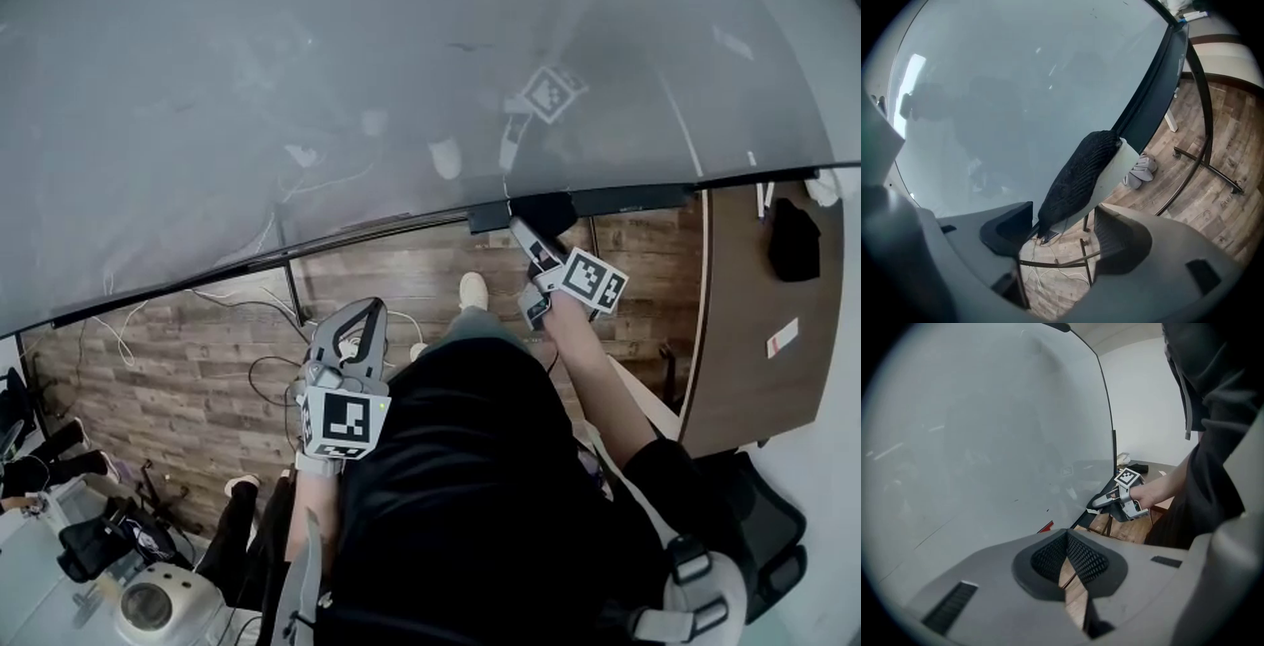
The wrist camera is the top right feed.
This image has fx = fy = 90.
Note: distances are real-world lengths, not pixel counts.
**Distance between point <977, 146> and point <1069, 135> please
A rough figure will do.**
11 centimeters

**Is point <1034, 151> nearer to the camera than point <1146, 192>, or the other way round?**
point <1034, 151>

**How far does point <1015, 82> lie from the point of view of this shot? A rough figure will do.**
7 centimeters

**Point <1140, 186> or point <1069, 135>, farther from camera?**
point <1140, 186>

